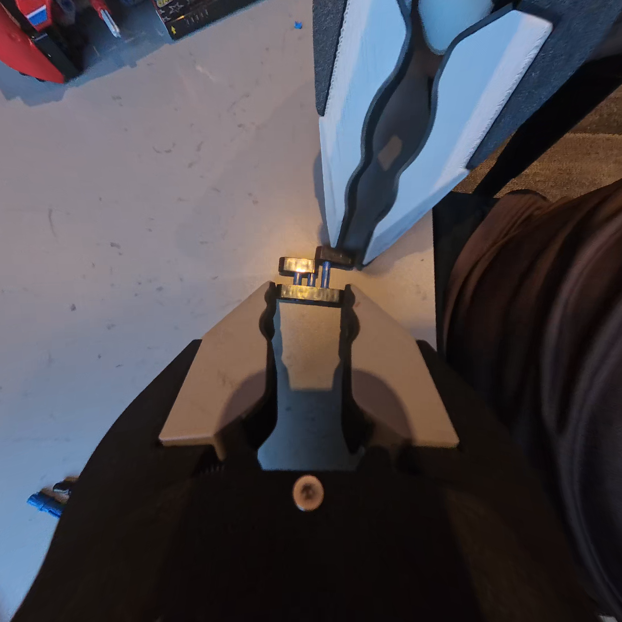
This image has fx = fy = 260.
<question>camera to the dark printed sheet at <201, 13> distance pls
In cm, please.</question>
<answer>Close to 16.6 centimetres.</answer>
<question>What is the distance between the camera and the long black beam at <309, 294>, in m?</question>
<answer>It's 0.147 metres away.</answer>
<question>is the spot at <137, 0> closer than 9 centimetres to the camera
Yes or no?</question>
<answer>no</answer>
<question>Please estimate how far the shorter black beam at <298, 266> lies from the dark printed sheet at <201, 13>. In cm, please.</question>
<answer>I'd say 17.5 centimetres.</answer>
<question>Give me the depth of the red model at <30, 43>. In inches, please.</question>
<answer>It's about 5.7 inches away.</answer>
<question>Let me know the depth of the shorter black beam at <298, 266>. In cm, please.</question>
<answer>It's 15.0 centimetres away.</answer>
